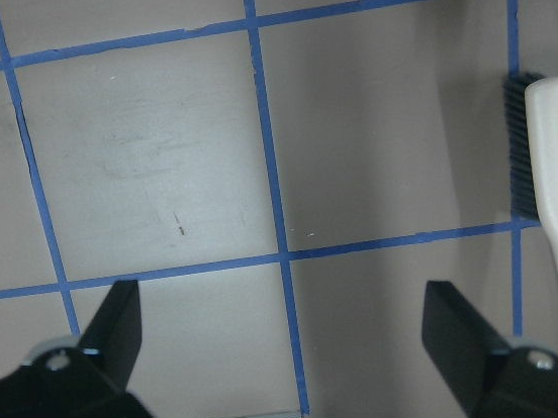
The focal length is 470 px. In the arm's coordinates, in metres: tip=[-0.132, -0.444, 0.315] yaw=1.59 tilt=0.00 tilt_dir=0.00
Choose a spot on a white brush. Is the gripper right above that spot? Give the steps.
White brush: pixel (543, 159)
Going straight down, the gripper lands at: (266, 149)
Error right in the picture ≈ 0.244 m
Error up in the picture ≈ -0.006 m
Picture right, in the arm's axes = (cos(yaw), sin(yaw)) = (cos(1.59), sin(1.59)) = (-0.019, 1.000)
Picture up, in the arm's axes = (-sin(yaw), cos(yaw)) = (-1.000, -0.019)
Move = error right × picture right + error up × picture up = 0.244 × (-0.019, 1.000) + (-0.006) × (-1.000, -0.019) = (0.001, 0.244) m
Goal = tip + move = (-0.132, -0.444) + (0.001, 0.244) = (-0.131, -0.200) m
Distance to move = √(0.001² + 0.244²) = 0.244 m
Lined up (within 0.02 m)? 0.244 ≥ 0.02, so no
